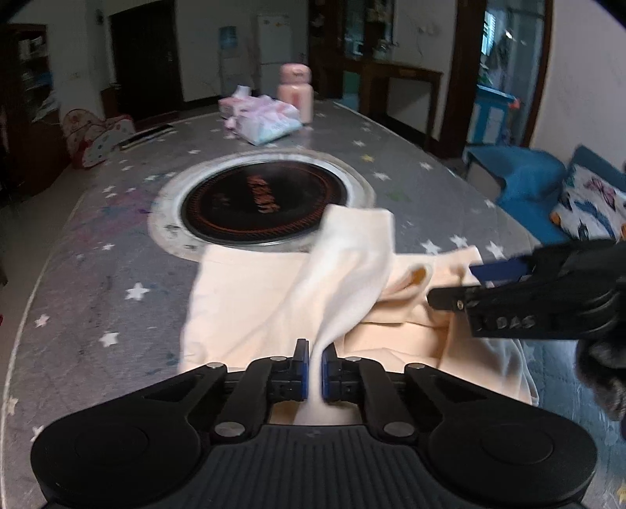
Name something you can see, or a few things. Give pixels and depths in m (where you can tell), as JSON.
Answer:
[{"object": "round black glass hotplate", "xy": [266, 204]}, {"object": "starry table", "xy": [98, 274], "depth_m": 0.268}]

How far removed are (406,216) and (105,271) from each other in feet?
1.210

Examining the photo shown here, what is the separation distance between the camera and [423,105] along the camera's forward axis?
2.150 metres

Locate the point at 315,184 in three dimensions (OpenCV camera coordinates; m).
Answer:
(0.001, -0.133, 0.410)

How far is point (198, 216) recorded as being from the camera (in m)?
0.352

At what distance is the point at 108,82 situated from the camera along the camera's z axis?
2627 mm

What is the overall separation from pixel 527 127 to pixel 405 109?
1.347 metres

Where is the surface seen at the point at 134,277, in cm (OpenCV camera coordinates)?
(-19.1, 0.2, 26.7)

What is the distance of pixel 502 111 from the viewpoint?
2.291m

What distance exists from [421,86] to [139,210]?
2618 mm

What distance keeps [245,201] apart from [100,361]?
0.268 m

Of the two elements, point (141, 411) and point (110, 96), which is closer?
point (141, 411)

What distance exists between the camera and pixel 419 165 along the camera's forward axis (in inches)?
18.52

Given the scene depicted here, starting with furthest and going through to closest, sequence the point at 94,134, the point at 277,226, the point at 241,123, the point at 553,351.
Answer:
the point at 94,134
the point at 241,123
the point at 277,226
the point at 553,351

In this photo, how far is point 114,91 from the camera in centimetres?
258.3

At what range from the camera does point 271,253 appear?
0.911 ft

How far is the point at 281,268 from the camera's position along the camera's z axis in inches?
10.53

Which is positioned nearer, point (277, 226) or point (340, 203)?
point (277, 226)
